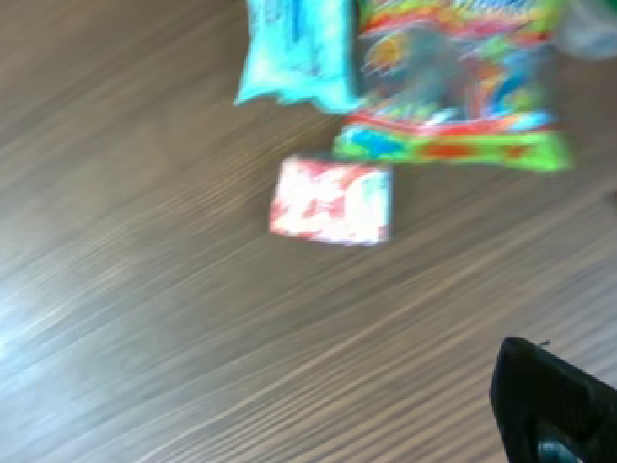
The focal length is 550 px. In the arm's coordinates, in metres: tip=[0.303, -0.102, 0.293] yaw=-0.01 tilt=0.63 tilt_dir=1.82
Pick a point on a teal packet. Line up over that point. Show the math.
Teal packet: at (299, 61)
Going straight down, the gripper lands at: (309, 286)
Error right in the image: about -0.003 m
Error up in the image: about 0.158 m
Image right, in the arm's axes = (cos(yaw), sin(yaw)) = (cos(-0.01), sin(-0.01)) = (1.000, -0.010)
Image up, in the arm's axes = (-sin(yaw), cos(yaw)) = (0.010, 1.000)
Move = error right * image right + error up * image up = -0.003 * (1.000, -0.010) + 0.158 * (0.010, 1.000) = (-0.001, 0.158) m
Target = tip + move = (0.303, -0.102) + (-0.001, 0.158) = (0.302, 0.056) m
Length of the move = sqrt((-0.001)^2 + 0.158^2) = 0.158 m
Lined up before moving (within 0.02 m)? 0.158 >= 0.02, so no
